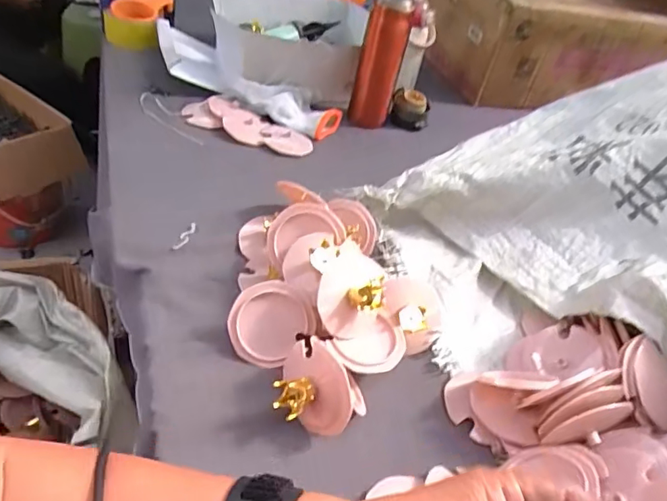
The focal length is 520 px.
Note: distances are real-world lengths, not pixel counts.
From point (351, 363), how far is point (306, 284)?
81 mm

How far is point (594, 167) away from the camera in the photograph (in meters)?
0.606

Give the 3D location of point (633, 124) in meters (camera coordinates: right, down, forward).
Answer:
(0.378, -0.159, 0.652)

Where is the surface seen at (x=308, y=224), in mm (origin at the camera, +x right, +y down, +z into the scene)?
(-24, -25, 500)

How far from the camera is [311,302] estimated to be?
18.57 inches

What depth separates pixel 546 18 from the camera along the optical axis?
966 millimetres

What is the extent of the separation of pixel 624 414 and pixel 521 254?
237 mm

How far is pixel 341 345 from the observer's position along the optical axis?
458mm

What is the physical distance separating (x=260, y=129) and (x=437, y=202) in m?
0.310

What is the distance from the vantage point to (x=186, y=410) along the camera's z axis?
0.420 metres

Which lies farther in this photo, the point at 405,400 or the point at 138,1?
the point at 138,1

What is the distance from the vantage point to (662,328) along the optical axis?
1.448ft

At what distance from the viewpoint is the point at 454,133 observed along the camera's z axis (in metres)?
0.894

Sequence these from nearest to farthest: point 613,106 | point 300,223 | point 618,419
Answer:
1. point 618,419
2. point 300,223
3. point 613,106

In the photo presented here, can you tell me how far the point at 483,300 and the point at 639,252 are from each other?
19.0cm

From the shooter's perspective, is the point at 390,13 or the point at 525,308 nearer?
the point at 525,308

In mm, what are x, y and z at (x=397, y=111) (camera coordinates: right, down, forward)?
(112, -244, 908)

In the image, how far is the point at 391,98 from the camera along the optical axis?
34.23 inches

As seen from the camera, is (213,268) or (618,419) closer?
(618,419)

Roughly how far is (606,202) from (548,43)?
0.533m

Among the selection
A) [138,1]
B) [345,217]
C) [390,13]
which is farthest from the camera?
[138,1]

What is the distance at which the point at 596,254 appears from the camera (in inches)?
23.55

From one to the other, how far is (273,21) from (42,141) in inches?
31.04
